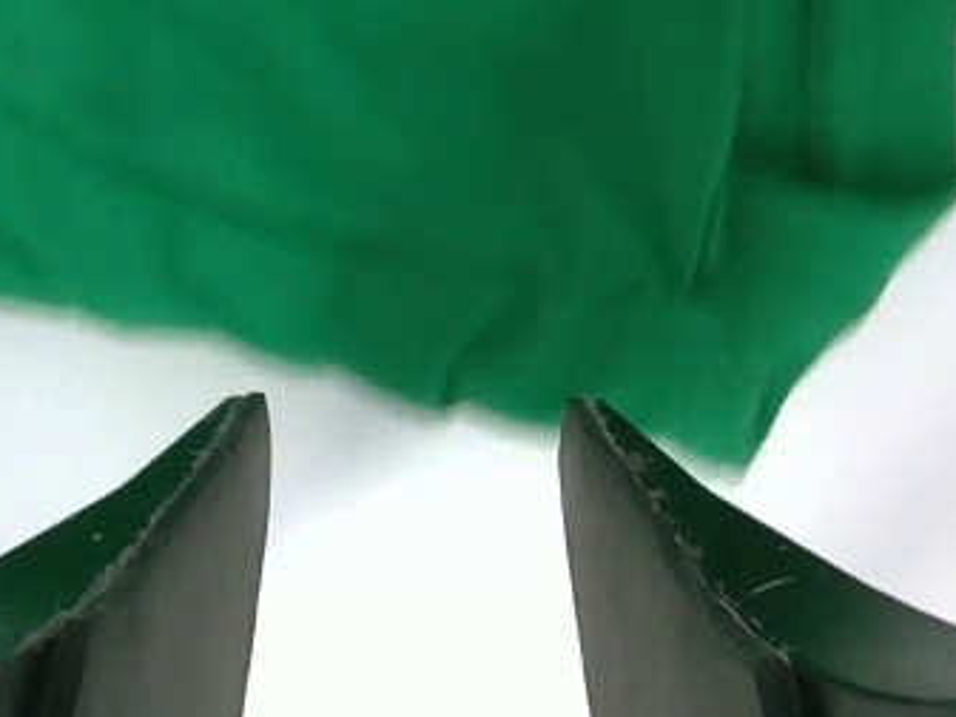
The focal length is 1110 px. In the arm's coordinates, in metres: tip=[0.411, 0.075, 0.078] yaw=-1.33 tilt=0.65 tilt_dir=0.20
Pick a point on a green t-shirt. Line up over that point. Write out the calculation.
Green t-shirt: pixel (442, 38)
Going straight down, the gripper lands at: (398, 357)
Error right in the picture: about 0.008 m
Error up in the picture: about 0.058 m
Picture right, in the arm's axes = (cos(yaw), sin(yaw)) = (cos(-1.33), sin(-1.33)) = (0.238, -0.971)
Picture up, in the arm's axes = (-sin(yaw), cos(yaw)) = (0.971, 0.238)
Move = error right * picture right + error up * picture up = 0.008 * (0.238, -0.971) + 0.058 * (0.971, 0.238) = (0.058, 0.006) m
Goal = tip + move = (0.411, 0.075) + (0.058, 0.006) = (0.469, 0.081) m
Distance to move = sqrt(0.058^2 + 0.006^2) = 0.058 m
Lined up already (within 0.02 m)? 0.058 >= 0.02, so no
